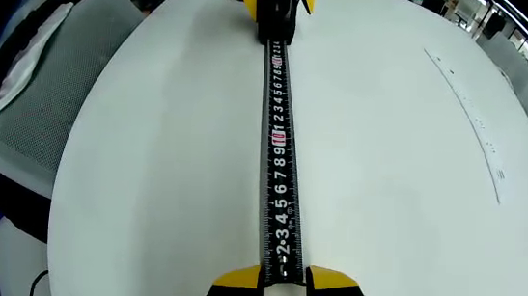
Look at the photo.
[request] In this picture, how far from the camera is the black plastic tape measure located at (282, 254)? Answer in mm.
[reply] That's 116 mm.
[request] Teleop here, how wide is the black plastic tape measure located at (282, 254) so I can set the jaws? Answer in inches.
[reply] Close to 0.9 in.
